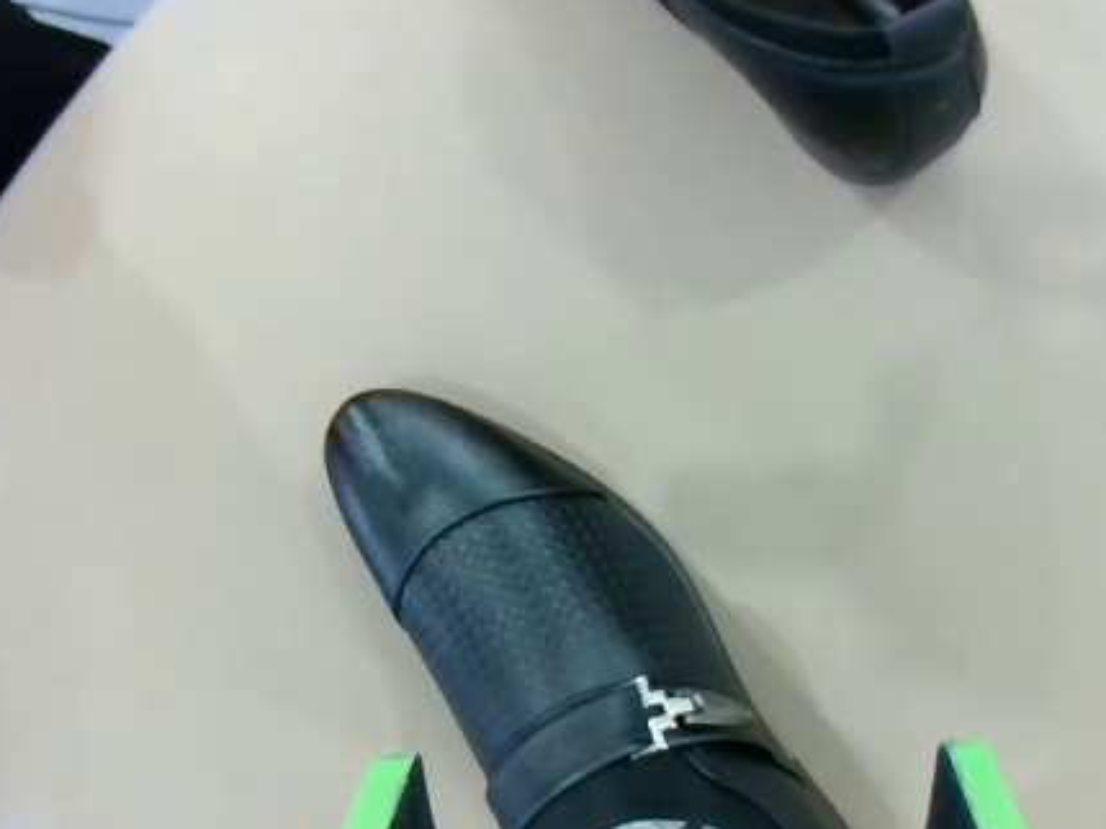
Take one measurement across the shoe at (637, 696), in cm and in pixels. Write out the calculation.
Actual size ~ 9.0 cm
Endpoints: (486, 792), (721, 644)
Apparent size = sqrt((721 - 486)**2 + (792 - 644)**2) = 278 px
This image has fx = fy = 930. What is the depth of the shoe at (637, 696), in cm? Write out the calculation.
Depth = focal length * actual size / apparent size = 930 * 9.0 / 278 = 30.1 cm
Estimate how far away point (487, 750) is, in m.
0.282
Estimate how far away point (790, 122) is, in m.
0.278
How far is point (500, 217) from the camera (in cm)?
33.1
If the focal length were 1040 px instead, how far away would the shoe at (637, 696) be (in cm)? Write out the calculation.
Depth = focal length * actual size / apparent size = 1040 * 9.0 / 278 = 33.7 cm
